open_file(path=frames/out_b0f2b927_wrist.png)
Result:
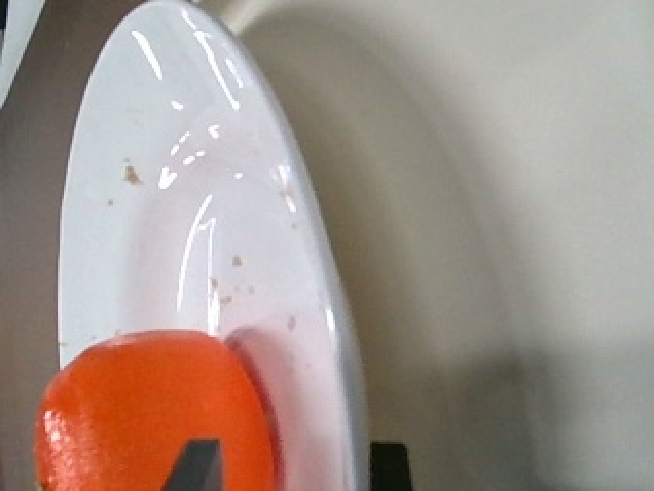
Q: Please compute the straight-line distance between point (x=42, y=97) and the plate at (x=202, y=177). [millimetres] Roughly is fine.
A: 330 mm
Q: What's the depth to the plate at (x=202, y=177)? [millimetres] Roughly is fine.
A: That's 258 mm.
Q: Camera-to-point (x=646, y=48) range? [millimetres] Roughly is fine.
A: Roughly 124 mm.
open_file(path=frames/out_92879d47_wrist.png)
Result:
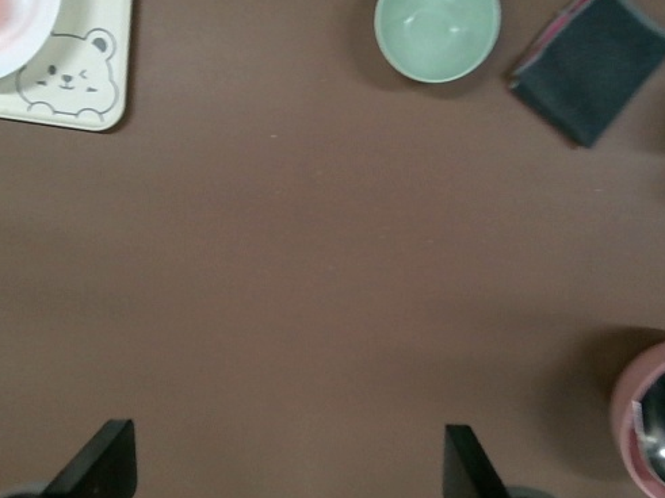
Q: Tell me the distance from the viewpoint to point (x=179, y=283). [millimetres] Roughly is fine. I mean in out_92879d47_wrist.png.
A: About 628 mm.
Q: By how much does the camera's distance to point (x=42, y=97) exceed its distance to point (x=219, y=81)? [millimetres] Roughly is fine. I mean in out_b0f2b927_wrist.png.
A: About 322 mm.
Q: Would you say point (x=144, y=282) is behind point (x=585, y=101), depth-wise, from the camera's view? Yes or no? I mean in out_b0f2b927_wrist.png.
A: Yes
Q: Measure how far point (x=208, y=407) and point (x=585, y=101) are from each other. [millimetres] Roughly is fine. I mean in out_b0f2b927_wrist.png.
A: Around 133 mm.
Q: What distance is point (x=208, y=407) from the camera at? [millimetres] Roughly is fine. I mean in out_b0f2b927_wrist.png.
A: Maybe 220 mm.
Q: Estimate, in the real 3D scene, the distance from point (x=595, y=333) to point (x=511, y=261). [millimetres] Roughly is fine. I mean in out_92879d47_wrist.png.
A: I'd say 137 mm.
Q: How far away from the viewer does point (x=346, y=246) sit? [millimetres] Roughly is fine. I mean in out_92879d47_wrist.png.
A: I'd say 615 mm.
